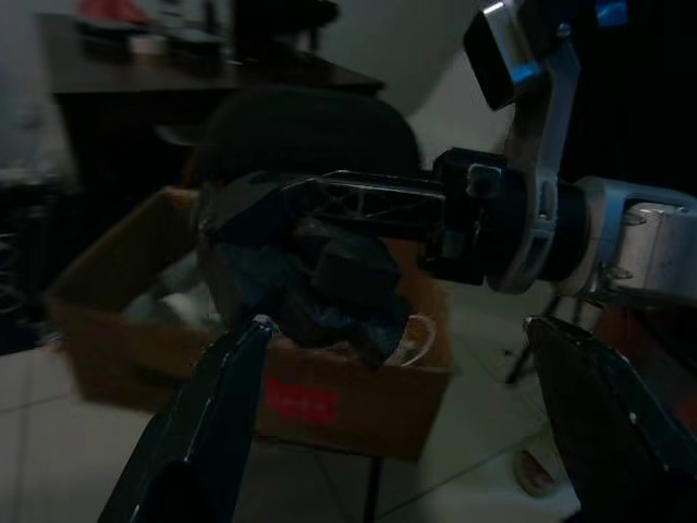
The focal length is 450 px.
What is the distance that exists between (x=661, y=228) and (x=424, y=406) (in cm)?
34.9

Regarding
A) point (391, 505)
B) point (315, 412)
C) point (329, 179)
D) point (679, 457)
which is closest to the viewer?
point (679, 457)

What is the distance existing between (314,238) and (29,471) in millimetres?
927

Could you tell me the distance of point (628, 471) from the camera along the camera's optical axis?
73mm

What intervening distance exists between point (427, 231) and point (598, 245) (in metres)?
0.07

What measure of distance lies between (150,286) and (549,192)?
602 millimetres

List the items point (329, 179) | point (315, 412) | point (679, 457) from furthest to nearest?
point (315, 412), point (329, 179), point (679, 457)

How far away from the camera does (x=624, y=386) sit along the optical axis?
2.87 inches

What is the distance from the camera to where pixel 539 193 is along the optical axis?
16.5 cm

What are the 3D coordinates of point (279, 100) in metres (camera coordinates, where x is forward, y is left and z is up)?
(0.829, 0.137, 0.301)

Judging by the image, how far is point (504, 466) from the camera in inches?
35.00

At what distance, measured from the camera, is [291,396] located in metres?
0.48

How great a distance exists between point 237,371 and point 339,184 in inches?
3.70

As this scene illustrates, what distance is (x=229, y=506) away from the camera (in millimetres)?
76

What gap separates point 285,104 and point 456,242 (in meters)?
0.74

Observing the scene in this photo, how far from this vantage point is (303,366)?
0.46 m

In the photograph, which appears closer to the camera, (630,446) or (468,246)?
(630,446)

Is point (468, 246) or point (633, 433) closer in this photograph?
point (633, 433)

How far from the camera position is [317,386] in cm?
47.1

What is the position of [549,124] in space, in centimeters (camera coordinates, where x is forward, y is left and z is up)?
(16.9, -7.5, 5.2)

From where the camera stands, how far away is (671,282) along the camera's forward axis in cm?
17.0

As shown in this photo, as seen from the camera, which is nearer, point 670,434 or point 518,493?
point 670,434

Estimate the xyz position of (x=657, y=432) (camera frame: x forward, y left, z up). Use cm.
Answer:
(6.7, -4.6, -2.6)
